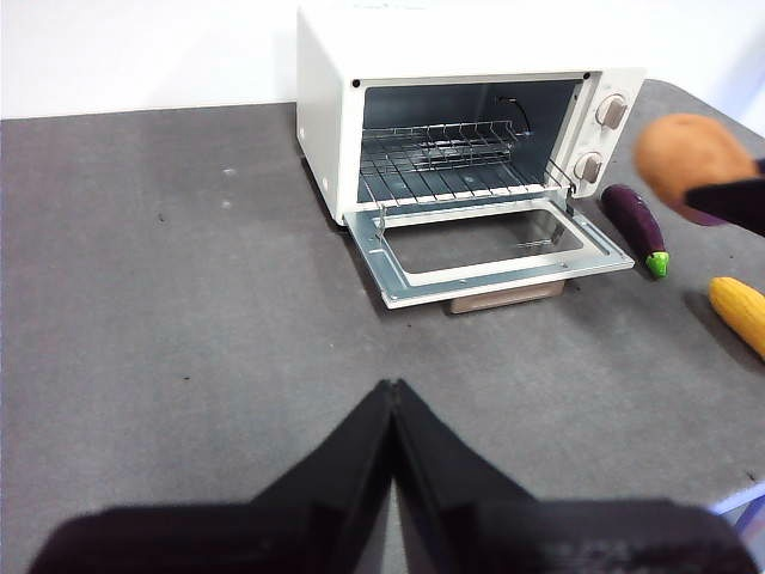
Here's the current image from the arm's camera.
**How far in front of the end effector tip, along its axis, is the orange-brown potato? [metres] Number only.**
0.277

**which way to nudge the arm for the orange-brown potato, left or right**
right

